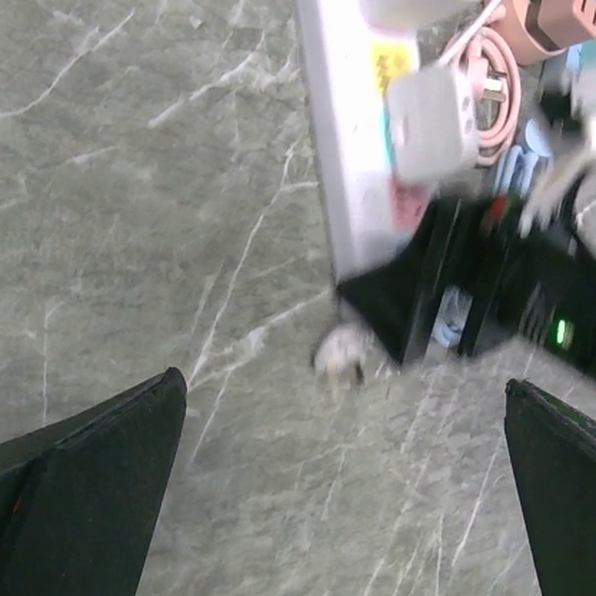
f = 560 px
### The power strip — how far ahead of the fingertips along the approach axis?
Along the tool axis, the power strip sits beyond the tool tip by 26.3 centimeters.

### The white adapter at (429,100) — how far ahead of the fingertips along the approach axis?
Along the tool axis, the white adapter at (429,100) sits beyond the tool tip by 23.7 centimeters.

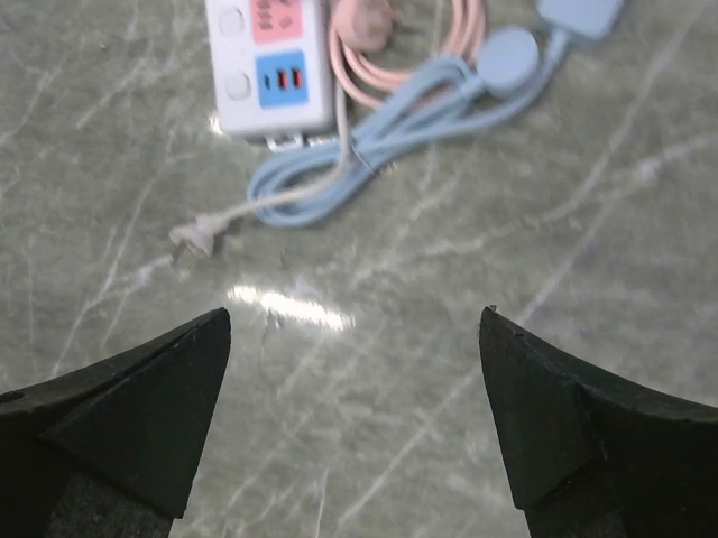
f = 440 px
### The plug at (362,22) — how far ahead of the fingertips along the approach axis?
Along the tool axis, the plug at (362,22) sits beyond the tool tip by 21.6 centimeters.

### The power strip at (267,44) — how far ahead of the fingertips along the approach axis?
Along the tool axis, the power strip at (267,44) sits beyond the tool tip by 21.6 centimeters.

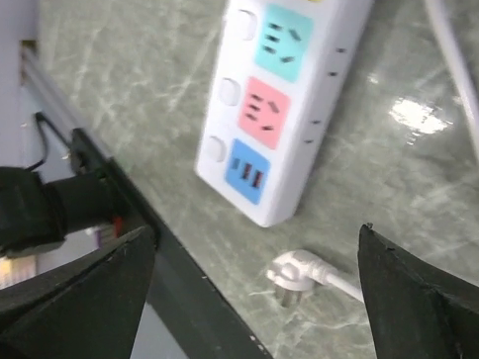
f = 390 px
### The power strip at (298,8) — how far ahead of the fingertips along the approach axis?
Along the tool axis, the power strip sits beyond the tool tip by 11.8 centimeters.

